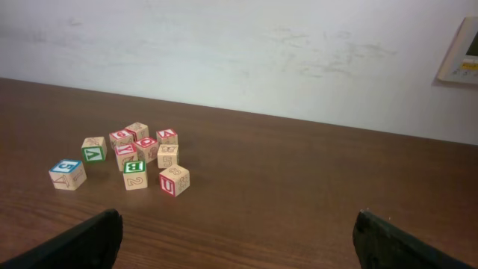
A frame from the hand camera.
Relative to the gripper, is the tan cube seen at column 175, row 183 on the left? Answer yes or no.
Yes.
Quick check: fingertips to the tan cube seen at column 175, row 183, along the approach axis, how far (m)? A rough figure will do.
0.21 m.
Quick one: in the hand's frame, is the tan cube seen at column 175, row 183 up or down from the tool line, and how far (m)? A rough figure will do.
0.13 m down.
